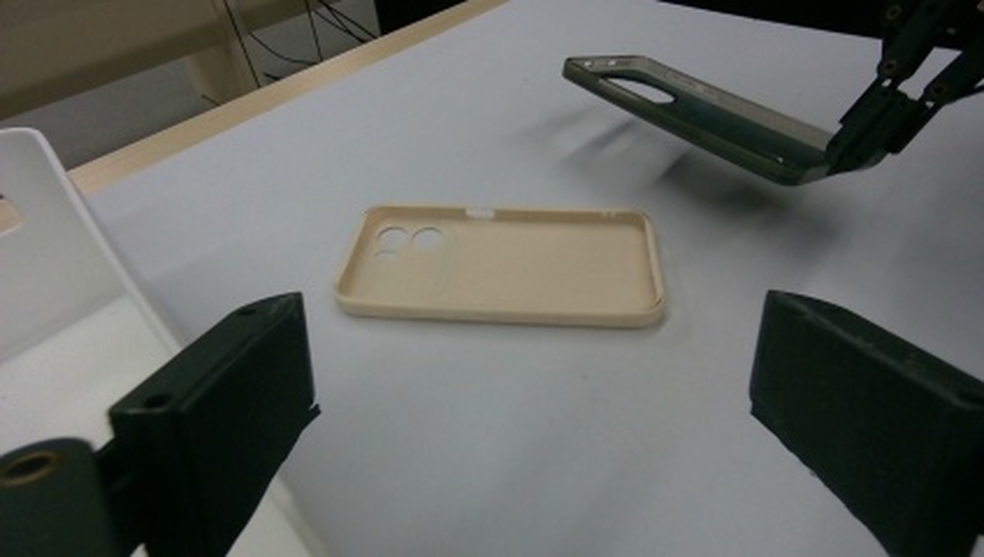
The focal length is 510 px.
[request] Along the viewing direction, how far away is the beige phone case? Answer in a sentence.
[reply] The beige phone case has a depth from the camera of 0.279 meters.
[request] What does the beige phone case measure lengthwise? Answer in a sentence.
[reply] Tip to tip, the beige phone case measures about 0.170 meters.
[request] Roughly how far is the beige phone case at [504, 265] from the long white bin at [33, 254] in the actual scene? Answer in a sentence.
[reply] Taking depth into account, the beige phone case and the long white bin are 0.231 meters apart.
